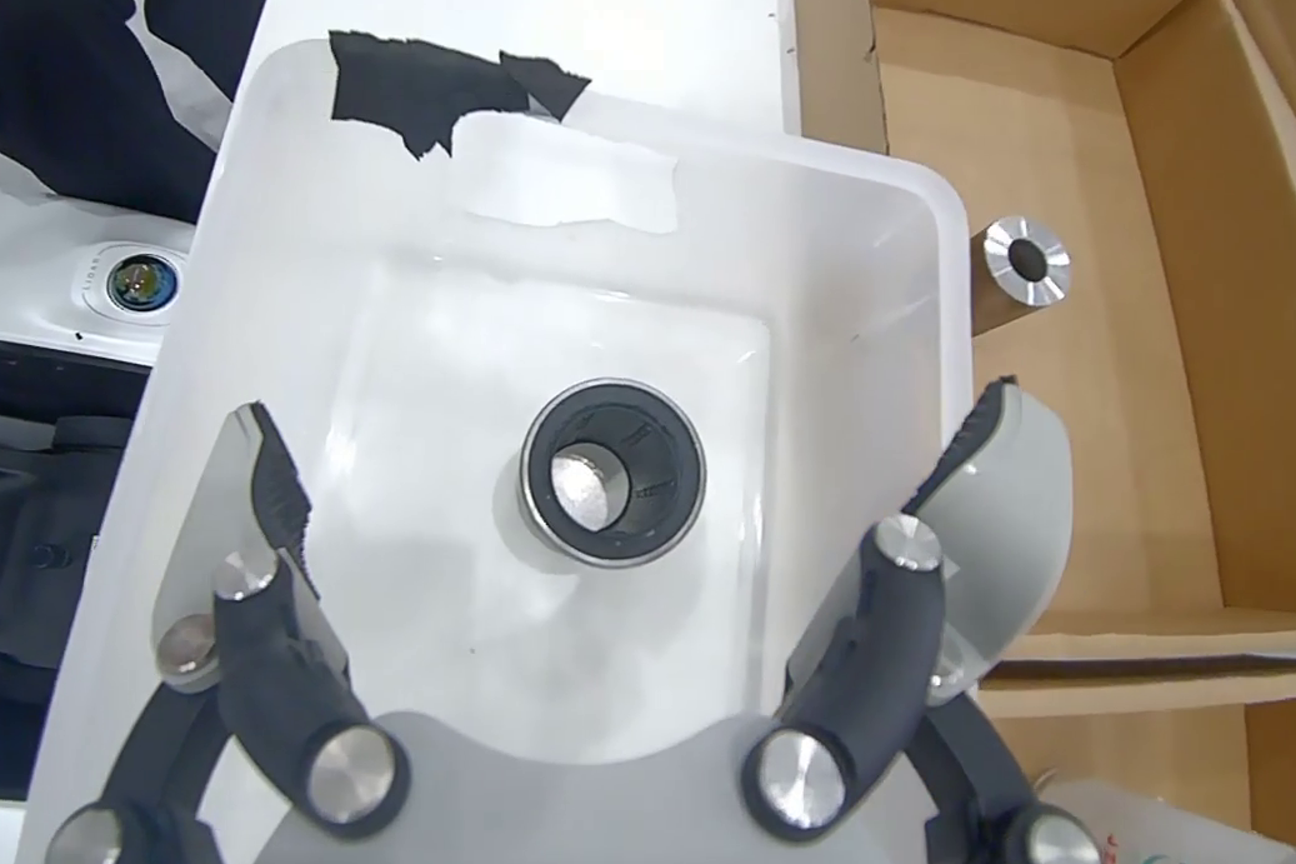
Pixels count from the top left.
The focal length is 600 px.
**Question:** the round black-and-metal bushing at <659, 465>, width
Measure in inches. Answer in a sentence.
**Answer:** From the image, the width of the round black-and-metal bushing at <659, 465> is estimated at 2.0 inches.

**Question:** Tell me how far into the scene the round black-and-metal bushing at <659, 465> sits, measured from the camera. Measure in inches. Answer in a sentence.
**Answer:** The round black-and-metal bushing at <659, 465> is at a depth of 7.1 inches.

